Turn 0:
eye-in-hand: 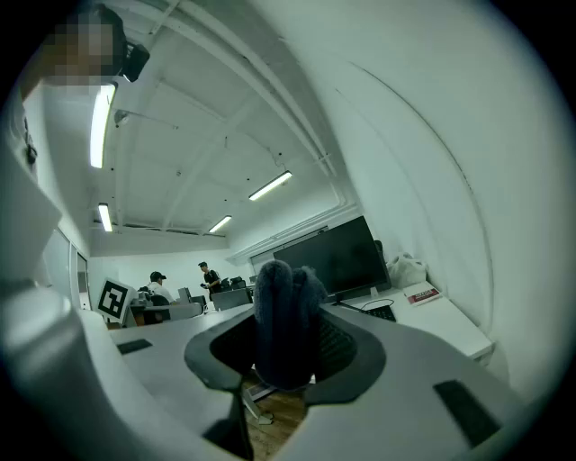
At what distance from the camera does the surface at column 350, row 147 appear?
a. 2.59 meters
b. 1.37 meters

b.

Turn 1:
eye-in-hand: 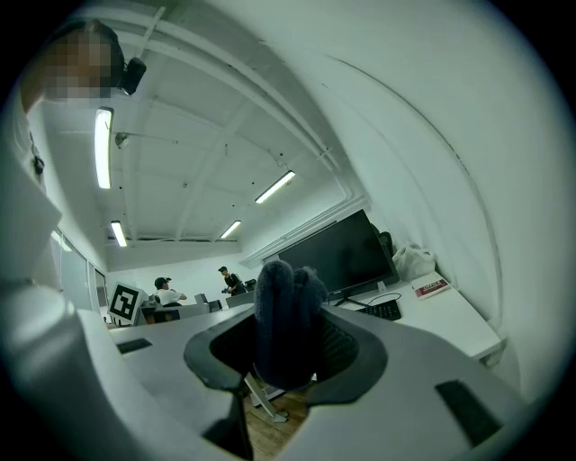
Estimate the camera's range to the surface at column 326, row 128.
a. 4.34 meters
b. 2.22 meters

b.

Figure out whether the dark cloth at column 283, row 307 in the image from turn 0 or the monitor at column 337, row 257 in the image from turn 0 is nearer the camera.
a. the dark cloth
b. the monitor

a.

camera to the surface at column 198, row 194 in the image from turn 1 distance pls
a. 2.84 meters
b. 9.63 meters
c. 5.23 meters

a.

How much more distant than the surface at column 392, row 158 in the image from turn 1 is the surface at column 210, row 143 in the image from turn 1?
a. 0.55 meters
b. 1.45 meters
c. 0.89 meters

b.

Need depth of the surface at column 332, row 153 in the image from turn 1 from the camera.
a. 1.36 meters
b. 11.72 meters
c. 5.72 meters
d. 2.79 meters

d.

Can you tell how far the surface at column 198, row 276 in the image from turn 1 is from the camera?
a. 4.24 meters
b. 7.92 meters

a.

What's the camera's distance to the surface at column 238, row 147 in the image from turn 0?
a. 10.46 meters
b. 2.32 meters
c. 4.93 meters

b.

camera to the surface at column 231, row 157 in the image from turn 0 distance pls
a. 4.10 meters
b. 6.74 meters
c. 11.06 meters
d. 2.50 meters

d.

